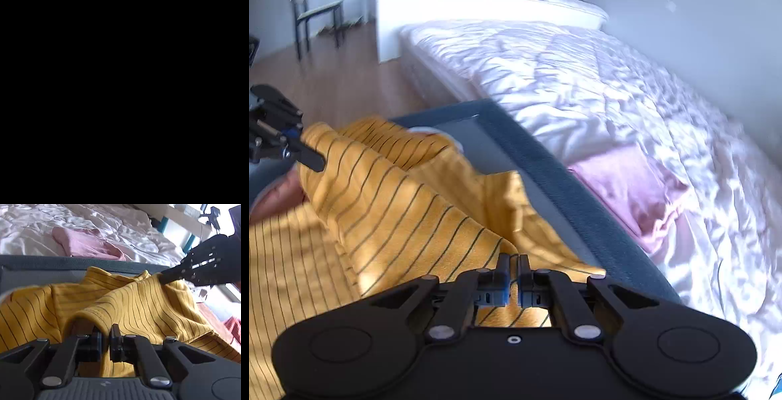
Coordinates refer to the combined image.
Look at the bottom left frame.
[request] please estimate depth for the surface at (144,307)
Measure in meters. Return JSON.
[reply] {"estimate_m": 0.277}
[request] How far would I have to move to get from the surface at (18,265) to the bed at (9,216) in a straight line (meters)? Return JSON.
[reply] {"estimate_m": 0.514}
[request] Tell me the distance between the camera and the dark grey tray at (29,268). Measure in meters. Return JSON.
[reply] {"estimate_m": 0.330}
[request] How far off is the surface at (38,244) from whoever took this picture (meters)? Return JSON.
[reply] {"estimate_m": 0.459}
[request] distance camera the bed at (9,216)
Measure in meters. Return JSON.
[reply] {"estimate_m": 0.636}
